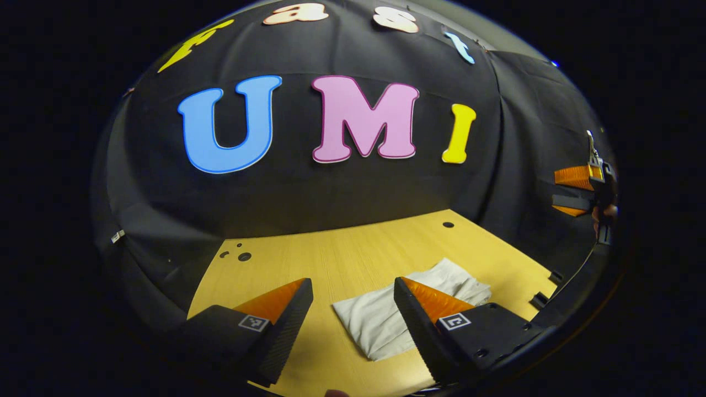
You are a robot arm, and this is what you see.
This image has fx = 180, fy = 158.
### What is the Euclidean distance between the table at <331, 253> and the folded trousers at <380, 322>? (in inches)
12.0 inches

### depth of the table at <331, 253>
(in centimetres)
54.9 centimetres

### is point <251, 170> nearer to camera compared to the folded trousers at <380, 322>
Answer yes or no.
No

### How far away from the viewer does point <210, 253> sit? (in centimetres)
48.9 centimetres

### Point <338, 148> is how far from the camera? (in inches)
17.9 inches

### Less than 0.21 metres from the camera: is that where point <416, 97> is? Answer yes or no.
No

